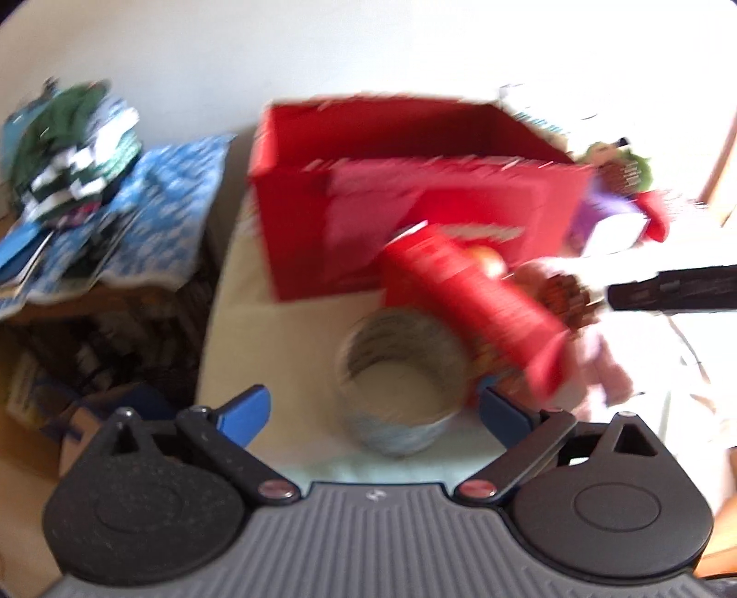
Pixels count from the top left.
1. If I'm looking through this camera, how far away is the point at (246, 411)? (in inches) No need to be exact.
In this image, the depth of the point at (246, 411) is roughly 4 inches.
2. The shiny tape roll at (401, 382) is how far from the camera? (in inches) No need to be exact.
The shiny tape roll at (401, 382) appears at a camera distance of 10 inches.
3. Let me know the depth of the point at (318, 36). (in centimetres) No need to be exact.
The point at (318, 36) has a depth from the camera of 54 centimetres.
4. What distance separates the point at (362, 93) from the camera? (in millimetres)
The point at (362, 93) has a depth from the camera of 657 millimetres.
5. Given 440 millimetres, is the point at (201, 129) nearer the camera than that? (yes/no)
No.
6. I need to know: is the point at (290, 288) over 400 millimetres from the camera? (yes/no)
No.
